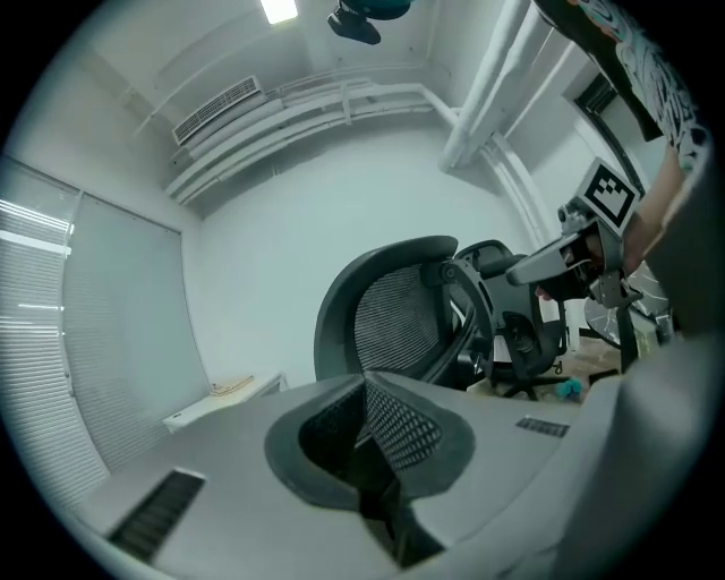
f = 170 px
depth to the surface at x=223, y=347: 138 cm.
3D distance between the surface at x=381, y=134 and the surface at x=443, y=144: 69 cm.
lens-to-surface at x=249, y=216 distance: 149 cm.
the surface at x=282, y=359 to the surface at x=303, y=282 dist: 70 cm.
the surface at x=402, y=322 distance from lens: 20 cm.
